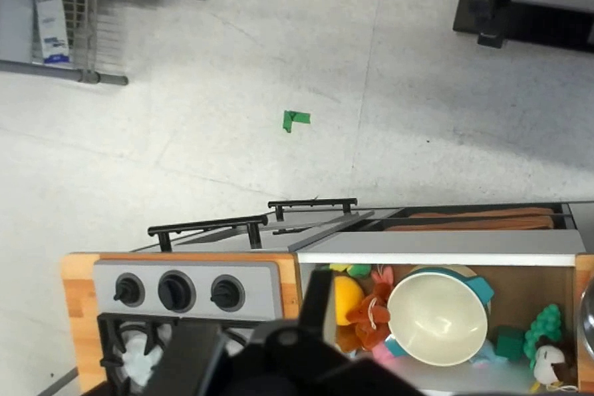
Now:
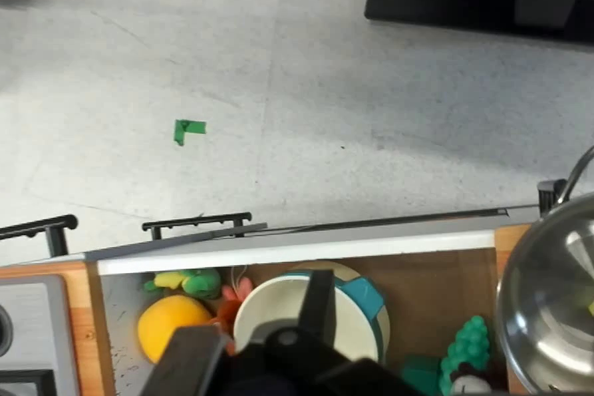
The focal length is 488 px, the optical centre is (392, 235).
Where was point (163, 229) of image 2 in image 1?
[285, 207]
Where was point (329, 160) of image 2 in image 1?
[415, 151]
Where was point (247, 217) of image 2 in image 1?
[354, 202]
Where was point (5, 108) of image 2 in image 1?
[139, 94]
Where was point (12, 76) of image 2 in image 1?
[144, 67]
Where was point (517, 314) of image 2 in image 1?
[589, 316]
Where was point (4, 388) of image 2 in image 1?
[236, 331]
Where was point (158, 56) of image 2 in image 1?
[271, 55]
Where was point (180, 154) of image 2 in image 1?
[288, 139]
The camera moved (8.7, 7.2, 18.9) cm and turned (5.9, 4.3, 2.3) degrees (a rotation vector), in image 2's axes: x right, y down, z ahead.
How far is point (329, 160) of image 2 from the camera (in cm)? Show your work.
In image 1: (415, 151)
Lens distortion: small
With the camera's turn undone = (415, 151) rotated by (-5.9, -4.3, -2.3) degrees = (376, 202)
Shift in x = 376 - 329 = 47 px
Pixels from centre = 376 - 392 = -16 px
Depth = (focal length · move right - pixels from centre · move ahead) / shift = (488 · 8.7 - (-16) · 18.9) / 47 = (4245.6 - (-302.4)) / 47 = 4548 / 47 = 96.8 cm
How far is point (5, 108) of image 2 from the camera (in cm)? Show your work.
In image 1: (139, 94)
Lens distortion: small
With the camera's turn undone = (139, 94) rotated by (-5.9, -4.3, -2.3) degrees = (93, 153)
Shift in x = 93 - 5 = 88 px
Pixels from centre = 93 - 392 = -299 px
Depth = (focal length · move right - pixels from centre · move ahead) / shift = (488 · 8.7 - (-299) · 18.9) / 88 = (4245.6 - (-5651.1)) / 88 = 9896.7 / 88 = 112.5 cm
